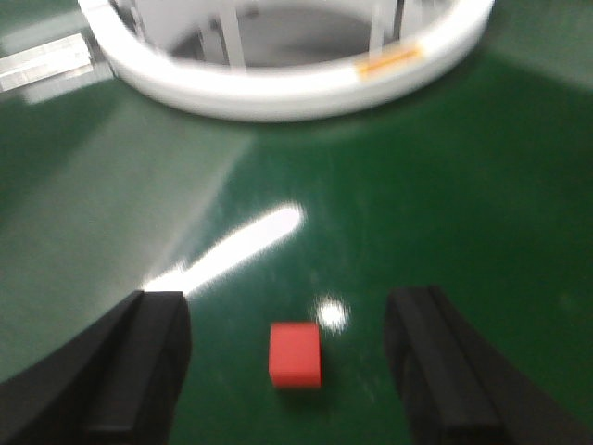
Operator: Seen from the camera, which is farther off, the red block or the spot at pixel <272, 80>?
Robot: the spot at pixel <272, 80>
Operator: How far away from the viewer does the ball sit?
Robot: I don't see any ball in this image.
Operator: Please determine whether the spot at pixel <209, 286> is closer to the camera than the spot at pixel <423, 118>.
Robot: yes
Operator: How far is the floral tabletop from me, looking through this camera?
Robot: No floral tabletop in view, so I can't say.
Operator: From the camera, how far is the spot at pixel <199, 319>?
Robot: 385 mm
